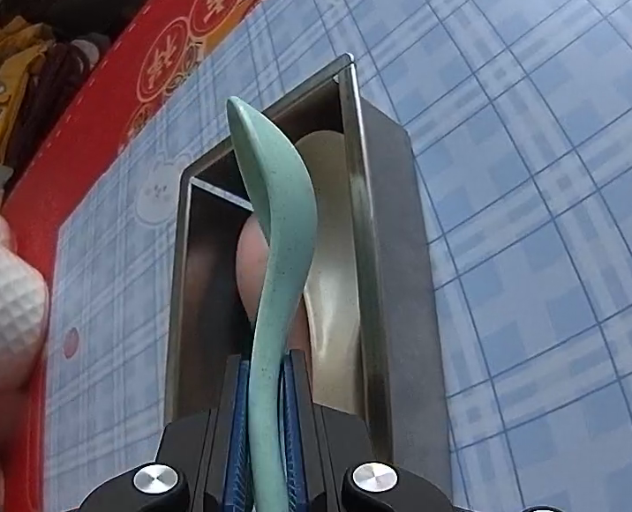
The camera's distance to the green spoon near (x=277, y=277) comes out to 4.8 inches.
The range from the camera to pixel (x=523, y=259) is 6.0 inches.
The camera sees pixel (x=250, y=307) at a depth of 8.1 inches.
